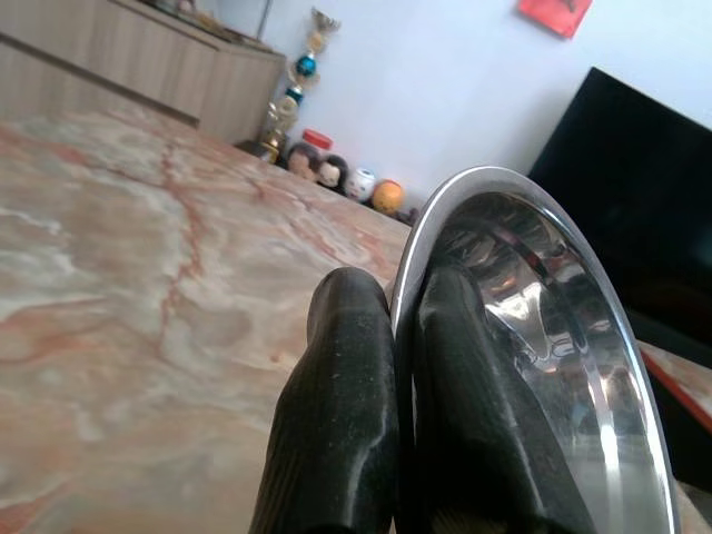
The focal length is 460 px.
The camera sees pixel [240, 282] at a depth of 43.6 centimetres.
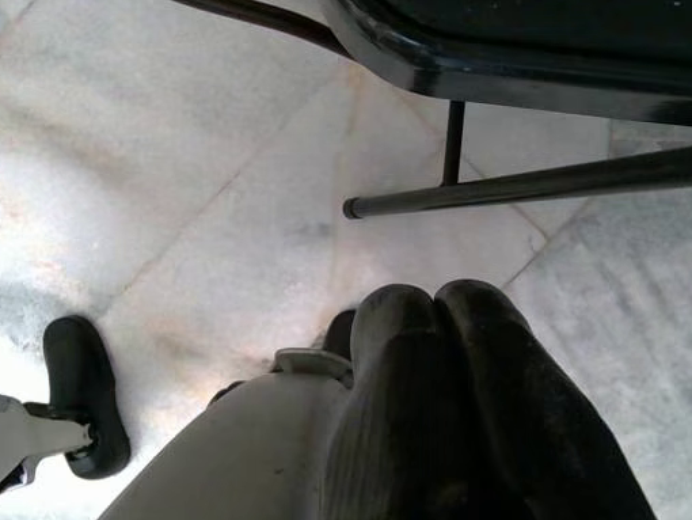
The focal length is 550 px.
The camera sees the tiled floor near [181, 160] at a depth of 62.7 centimetres.
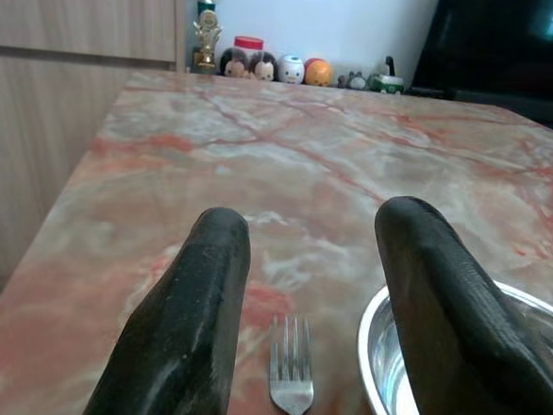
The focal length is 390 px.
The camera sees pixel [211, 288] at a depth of 6.6 centimetres.
